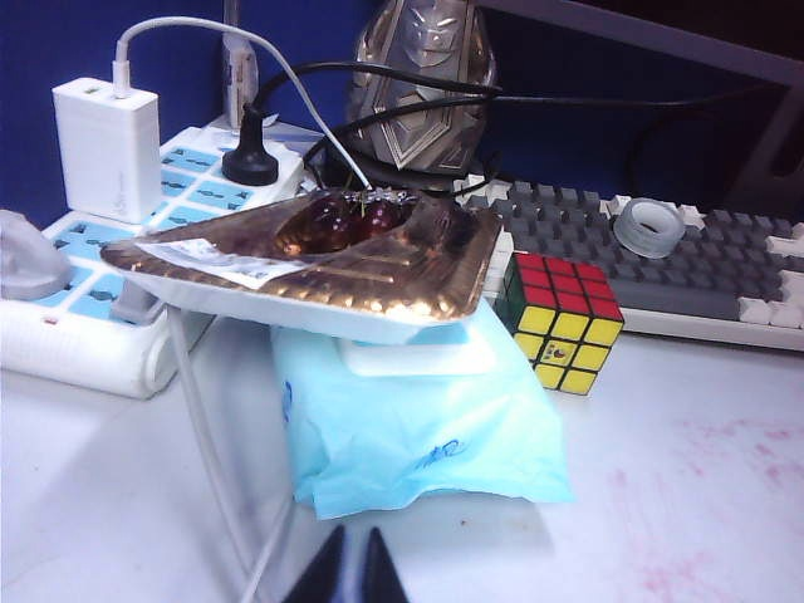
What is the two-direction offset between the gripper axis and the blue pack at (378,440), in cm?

0.5 centimeters left, 7.4 centimeters down

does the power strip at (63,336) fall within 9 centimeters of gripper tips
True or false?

false

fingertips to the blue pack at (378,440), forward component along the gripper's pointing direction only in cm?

around 10.2 centimeters

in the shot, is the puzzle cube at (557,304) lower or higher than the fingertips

higher

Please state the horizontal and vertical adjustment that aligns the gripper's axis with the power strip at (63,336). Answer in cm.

15.0 centimeters left, 5.9 centimeters down

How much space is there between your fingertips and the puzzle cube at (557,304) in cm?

around 23.6 centimeters

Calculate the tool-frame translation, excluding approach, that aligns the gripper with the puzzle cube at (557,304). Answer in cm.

8.6 centimeters right, 7.2 centimeters down

